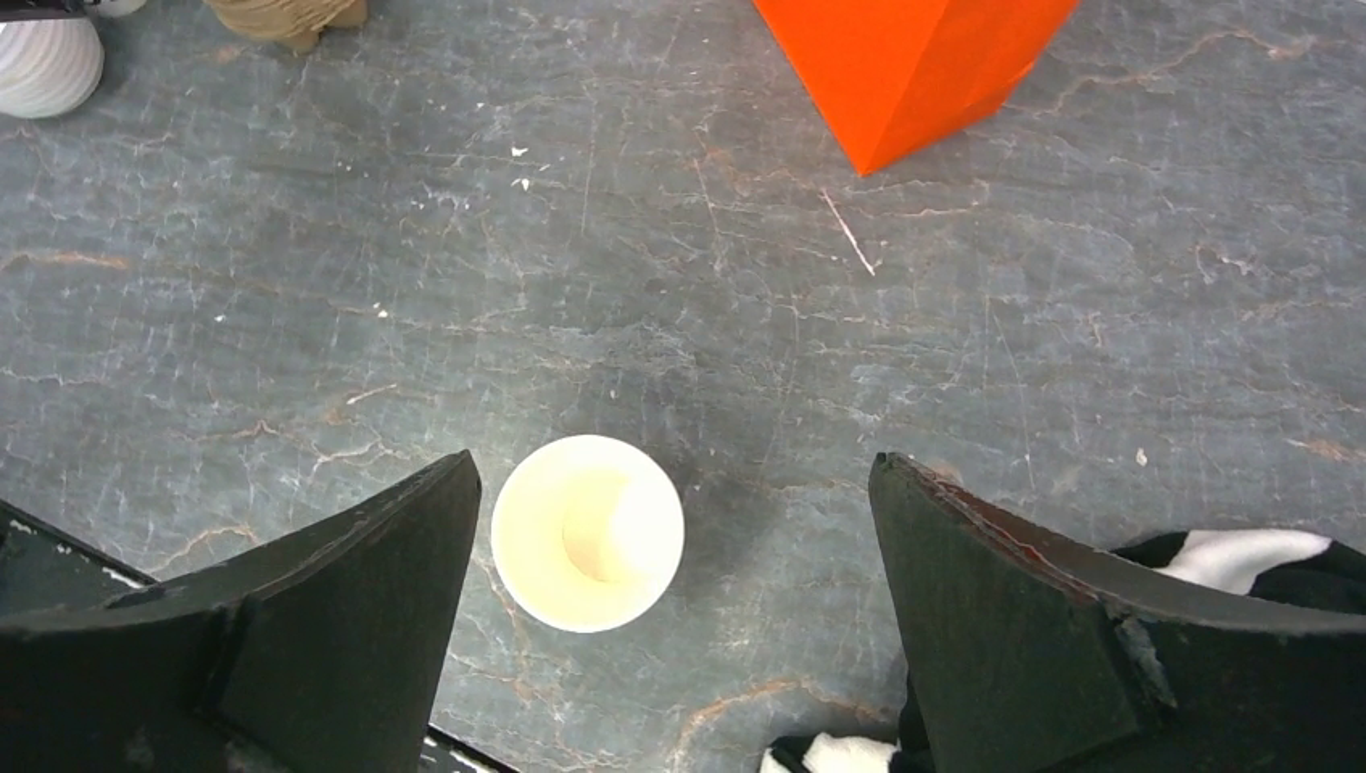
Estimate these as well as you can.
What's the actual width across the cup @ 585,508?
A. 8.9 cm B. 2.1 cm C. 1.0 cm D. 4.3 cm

A

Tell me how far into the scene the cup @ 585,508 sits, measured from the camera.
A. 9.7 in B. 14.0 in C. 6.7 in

B

